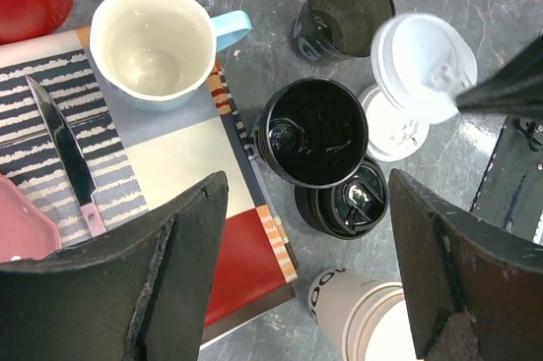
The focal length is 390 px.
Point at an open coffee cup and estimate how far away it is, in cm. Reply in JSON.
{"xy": [340, 12], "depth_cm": 41.7}
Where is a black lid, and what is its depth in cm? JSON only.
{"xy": [345, 198], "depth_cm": 37.3}
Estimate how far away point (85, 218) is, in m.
0.331
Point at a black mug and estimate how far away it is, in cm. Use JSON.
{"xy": [310, 129], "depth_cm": 38.8}
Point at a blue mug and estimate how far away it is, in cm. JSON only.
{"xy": [154, 44], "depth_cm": 33.4}
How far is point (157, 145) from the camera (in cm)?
36.1
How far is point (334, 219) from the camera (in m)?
0.365
